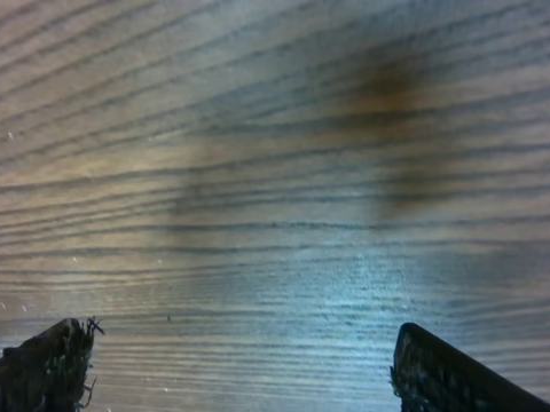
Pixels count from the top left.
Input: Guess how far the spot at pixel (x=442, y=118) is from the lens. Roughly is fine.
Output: 4 inches
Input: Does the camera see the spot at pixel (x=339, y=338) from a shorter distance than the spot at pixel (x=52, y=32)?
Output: nope
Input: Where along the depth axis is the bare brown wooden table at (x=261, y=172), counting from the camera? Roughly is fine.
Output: 5 inches
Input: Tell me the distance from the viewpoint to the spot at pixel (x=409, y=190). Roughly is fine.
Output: 5 inches
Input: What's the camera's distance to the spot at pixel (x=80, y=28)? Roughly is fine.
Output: 5 inches
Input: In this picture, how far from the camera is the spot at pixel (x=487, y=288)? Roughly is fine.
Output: 5 inches
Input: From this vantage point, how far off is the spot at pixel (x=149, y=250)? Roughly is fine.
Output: 6 inches
